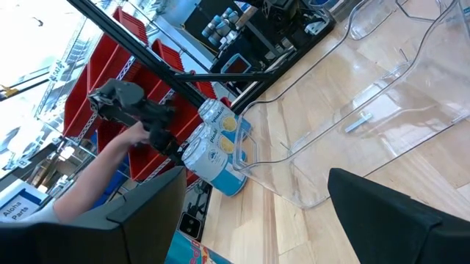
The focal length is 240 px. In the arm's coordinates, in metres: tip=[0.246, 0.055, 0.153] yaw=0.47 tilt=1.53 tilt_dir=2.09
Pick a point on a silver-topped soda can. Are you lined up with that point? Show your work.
Silver-topped soda can: pixel (204, 158)
Spot straight below the gripper: below the image
Gap right in the image ≈ -0.161 m
Gap up in the image ≈ 0.276 m
Image right, in the arm's axes = (cos(yaw), sin(yaw)) = (cos(0.47), sin(0.47)) = (0.892, 0.453)
Image up, in the arm's axes = (-sin(yaw), cos(yaw)) = (-0.453, 0.892)
Move = gap right * image right + gap up * image up = -0.161 * (0.892, 0.453) + 0.276 * (-0.453, 0.892) = (-0.269, 0.173) m
Goal = tip + move = (0.246, 0.055) + (-0.269, 0.173) = (-0.023, 0.228) m
Length of the move = sqrt((-0.269)^2 + 0.173^2) = 0.320 m
Lined up (within 0.02 m)? 0.320 >= 0.02, so no
